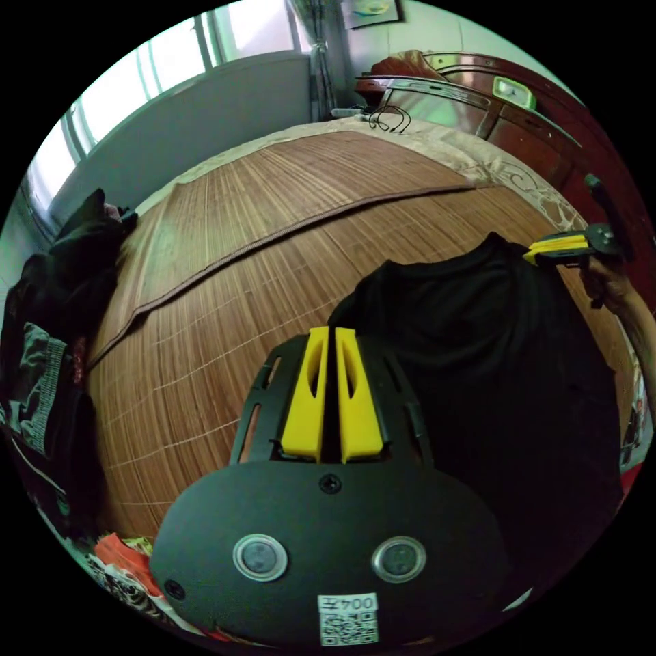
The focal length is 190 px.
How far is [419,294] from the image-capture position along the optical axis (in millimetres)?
206

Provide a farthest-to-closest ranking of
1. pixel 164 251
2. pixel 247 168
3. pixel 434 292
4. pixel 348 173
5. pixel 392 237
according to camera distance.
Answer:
pixel 247 168 → pixel 348 173 → pixel 164 251 → pixel 392 237 → pixel 434 292

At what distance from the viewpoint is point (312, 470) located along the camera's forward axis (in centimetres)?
4.9

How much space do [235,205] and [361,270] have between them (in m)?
0.308

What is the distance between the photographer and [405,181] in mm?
299

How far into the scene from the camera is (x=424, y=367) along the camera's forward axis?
174 millimetres

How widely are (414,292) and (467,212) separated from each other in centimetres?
24.4

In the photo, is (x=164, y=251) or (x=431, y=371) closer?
(x=431, y=371)

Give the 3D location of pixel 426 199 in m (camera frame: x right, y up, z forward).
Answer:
(0.175, 0.242, 0.273)

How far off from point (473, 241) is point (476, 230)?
0.041 meters

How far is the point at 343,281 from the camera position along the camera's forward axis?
21.0 cm

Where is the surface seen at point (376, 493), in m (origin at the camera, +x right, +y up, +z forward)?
(0.014, -0.046, 0.043)

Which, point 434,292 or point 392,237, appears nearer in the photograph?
point 434,292

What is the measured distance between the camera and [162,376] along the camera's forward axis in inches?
7.20

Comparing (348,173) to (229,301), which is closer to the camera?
(229,301)

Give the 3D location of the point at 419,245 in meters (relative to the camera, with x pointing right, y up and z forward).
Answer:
(0.121, 0.118, 0.226)

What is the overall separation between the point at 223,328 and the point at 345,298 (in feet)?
0.466

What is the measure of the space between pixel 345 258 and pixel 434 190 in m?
0.273

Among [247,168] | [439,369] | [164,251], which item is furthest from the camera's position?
[247,168]

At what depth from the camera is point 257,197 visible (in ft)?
1.018

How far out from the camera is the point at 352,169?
0.330 metres

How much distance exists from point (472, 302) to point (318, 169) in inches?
16.38

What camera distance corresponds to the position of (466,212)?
0.259m
